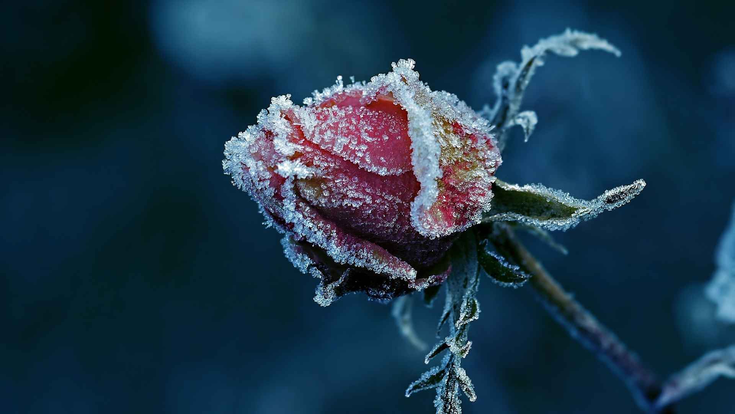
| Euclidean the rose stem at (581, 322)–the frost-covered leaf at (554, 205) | 38 millimetres. |
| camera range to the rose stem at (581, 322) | 118 millimetres. |
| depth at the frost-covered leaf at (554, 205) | 86 millimetres. |
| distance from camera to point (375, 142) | 78 millimetres. |
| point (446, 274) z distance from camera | 88 millimetres. |
